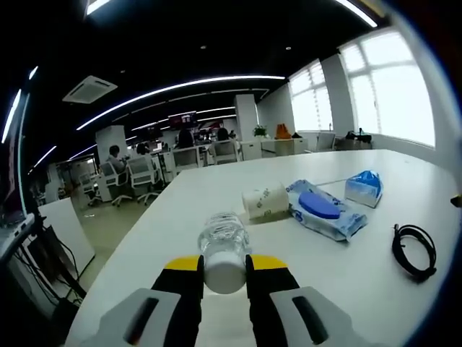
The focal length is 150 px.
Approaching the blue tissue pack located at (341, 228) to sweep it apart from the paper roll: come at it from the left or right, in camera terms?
left
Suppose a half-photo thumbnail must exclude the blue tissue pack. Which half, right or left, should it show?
left
